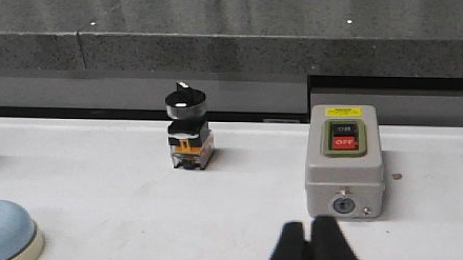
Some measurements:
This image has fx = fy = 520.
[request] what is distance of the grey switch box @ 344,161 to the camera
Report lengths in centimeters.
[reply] 38.4 cm
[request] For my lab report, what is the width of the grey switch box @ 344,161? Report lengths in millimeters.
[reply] 56 mm
